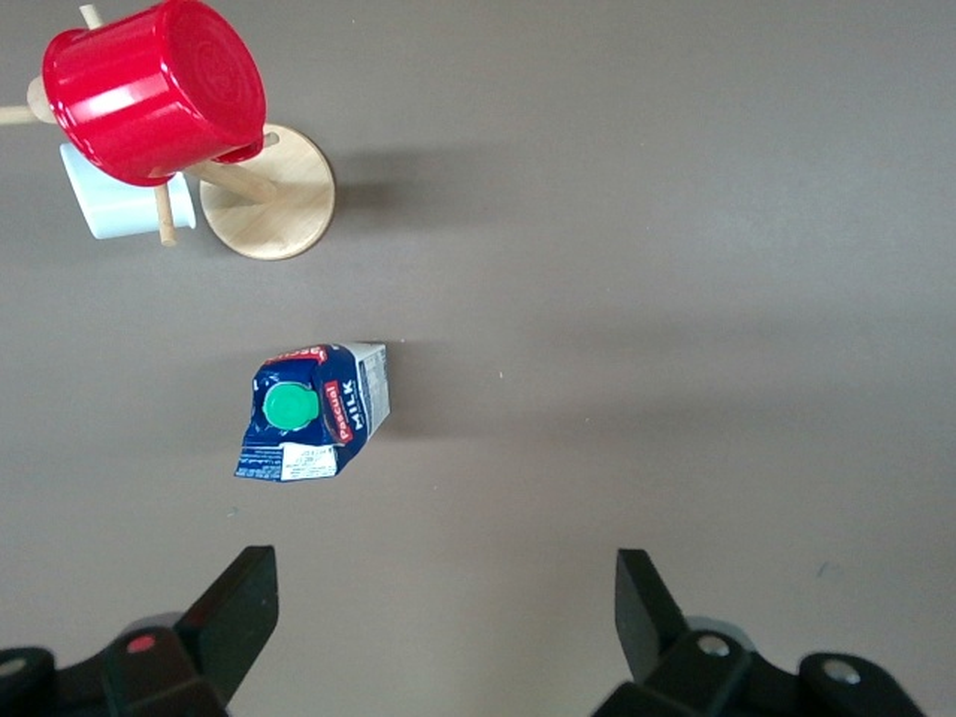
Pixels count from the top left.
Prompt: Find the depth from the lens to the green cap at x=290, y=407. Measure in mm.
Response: 386 millimeters

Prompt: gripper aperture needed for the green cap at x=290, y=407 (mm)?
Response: 36 millimeters

